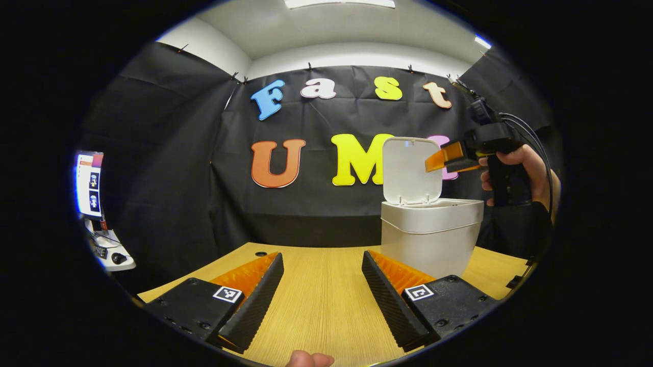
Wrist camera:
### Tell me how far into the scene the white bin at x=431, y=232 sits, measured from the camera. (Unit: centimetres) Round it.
around 21 centimetres

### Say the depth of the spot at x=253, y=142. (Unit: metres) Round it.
around 0.82 metres

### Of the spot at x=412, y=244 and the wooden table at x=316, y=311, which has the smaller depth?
the spot at x=412, y=244

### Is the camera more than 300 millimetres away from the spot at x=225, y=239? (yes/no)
yes

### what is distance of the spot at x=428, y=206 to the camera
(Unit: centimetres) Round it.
around 37 centimetres

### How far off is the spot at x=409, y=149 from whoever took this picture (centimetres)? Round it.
around 38 centimetres

